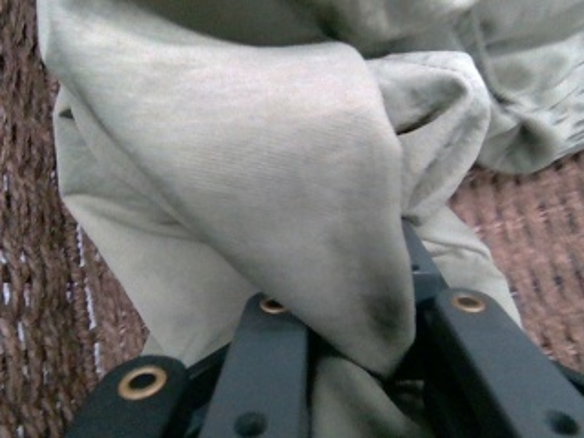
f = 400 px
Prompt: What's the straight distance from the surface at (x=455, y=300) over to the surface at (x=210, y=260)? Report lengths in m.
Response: 0.054 m

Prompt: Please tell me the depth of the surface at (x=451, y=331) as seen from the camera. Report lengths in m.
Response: 0.065 m

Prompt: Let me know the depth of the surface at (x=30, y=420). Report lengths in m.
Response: 0.120 m

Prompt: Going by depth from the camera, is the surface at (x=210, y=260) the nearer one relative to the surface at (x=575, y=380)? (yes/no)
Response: no

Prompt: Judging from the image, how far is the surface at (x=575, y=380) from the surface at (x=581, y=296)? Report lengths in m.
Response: 0.131 m

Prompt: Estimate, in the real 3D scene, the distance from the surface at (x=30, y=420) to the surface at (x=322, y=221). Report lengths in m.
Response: 0.113 m

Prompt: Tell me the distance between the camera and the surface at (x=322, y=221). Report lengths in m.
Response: 0.071 m

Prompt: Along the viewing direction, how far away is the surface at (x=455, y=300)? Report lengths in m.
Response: 0.073 m

